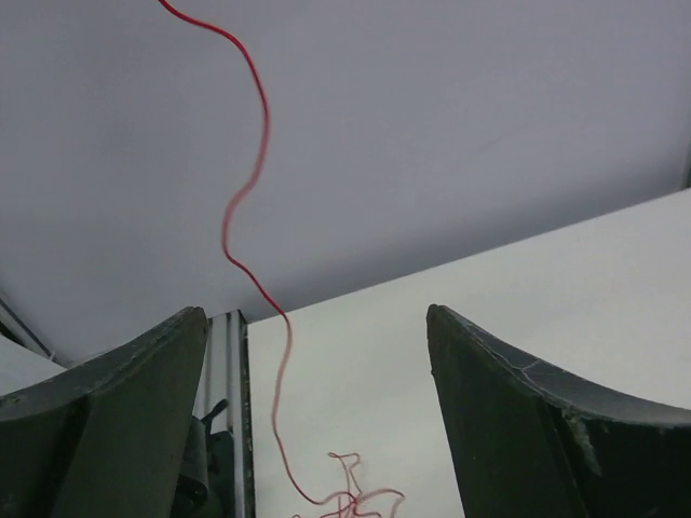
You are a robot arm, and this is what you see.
**How far is the point at (538, 495) from me, looking through this camera?
A: 4.6 cm
B: 20.5 cm
C: 7.6 cm
D: 12.5 cm**
C

**How far is the point at (376, 340) from me, looking through this camera?
A: 27.9 cm
B: 130.0 cm
C: 60.2 cm**
C

**How far is the point at (216, 202) from me, looking through this camera?
A: 120.8 cm
B: 60.8 cm**
B

**How far is the point at (357, 185) from me, looking through this camera?
A: 63.7 cm
B: 112.4 cm
C: 198.5 cm
D: 36.1 cm**
A

**How far is the point at (316, 230) from me, looking through this camera?
A: 66.4 cm
B: 121.9 cm**
A

**How far is the point at (192, 223) from me, looking through this camera?
A: 61.9 cm
B: 240.5 cm
C: 122.0 cm**
A

